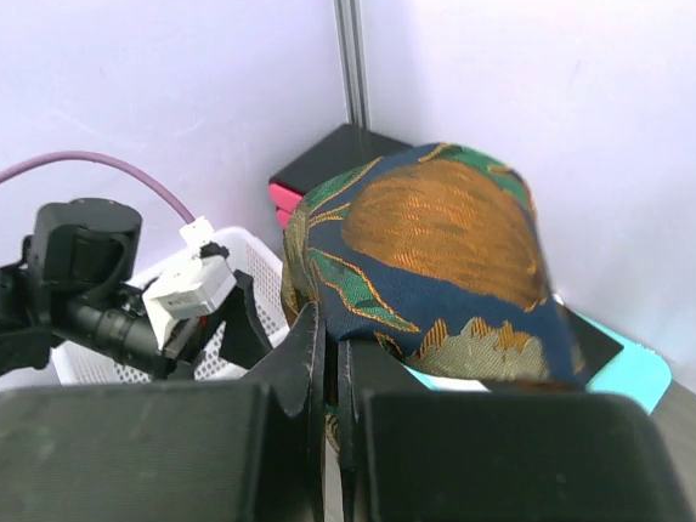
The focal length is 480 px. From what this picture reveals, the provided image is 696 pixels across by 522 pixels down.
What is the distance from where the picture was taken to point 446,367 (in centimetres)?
10.5

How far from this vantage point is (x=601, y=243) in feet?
2.09

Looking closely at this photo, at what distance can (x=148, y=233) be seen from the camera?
2.473 ft

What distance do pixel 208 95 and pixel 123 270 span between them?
0.42 m

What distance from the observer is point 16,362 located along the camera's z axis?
33.9 centimetres

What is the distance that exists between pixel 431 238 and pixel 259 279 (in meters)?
0.74

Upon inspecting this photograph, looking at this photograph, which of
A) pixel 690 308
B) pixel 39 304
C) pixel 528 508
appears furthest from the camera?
pixel 690 308

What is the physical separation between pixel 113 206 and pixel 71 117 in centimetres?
31.5

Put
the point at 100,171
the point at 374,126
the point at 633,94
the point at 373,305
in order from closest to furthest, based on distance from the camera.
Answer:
the point at 373,305, the point at 633,94, the point at 100,171, the point at 374,126

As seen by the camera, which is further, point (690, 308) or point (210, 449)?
point (690, 308)

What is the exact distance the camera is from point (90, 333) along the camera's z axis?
363 millimetres

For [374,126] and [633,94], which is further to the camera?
[374,126]

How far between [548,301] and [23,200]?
27.02 inches

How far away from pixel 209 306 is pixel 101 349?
111 millimetres

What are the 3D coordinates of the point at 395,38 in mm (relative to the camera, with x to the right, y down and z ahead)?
(73, -344, 729)

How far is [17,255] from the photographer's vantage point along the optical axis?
642mm

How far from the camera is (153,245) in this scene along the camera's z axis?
772mm

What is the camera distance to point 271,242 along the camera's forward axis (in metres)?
0.94

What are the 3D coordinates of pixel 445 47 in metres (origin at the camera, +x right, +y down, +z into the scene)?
(0.136, -0.299, 0.664)

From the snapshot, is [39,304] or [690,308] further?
[690,308]

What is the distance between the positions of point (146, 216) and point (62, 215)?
1.379ft

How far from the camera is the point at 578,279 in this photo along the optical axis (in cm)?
70.6

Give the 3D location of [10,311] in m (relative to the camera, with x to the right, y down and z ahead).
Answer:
(-0.243, 0.036, 0.337)
